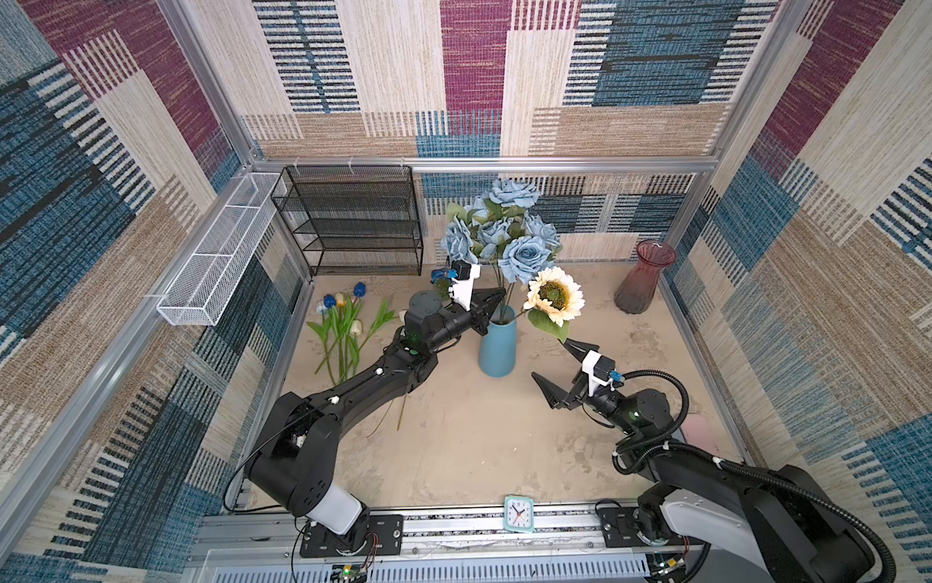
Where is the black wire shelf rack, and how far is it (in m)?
(344, 220), 1.121 m
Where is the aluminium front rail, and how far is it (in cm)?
(563, 547), 73.7 cm
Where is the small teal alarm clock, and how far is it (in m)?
(518, 511), 0.757 m
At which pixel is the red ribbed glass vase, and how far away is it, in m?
(635, 295), 1.069 m
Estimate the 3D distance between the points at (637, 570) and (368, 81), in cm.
115.3
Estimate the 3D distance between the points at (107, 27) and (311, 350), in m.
0.739
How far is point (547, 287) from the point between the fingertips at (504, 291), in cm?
16.6
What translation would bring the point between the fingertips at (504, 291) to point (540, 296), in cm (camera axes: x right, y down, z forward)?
4.6, 1.4, -16.2
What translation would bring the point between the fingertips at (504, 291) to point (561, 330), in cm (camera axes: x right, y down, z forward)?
8.5, 7.2, -14.2
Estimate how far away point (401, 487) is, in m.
0.806
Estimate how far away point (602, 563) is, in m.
0.719
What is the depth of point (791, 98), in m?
0.764
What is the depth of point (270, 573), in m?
0.703
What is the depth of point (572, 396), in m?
0.670
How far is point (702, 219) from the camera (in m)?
1.065
